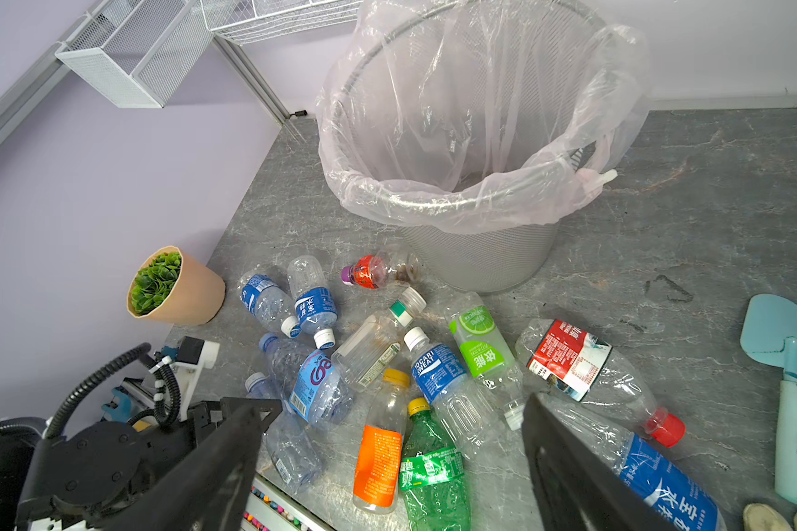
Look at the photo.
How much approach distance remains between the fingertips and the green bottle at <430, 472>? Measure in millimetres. Around 155 millimetres forward.
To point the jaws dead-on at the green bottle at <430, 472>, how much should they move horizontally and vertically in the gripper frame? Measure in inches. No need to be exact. Move the gripper 2 inches right and 12 inches down.
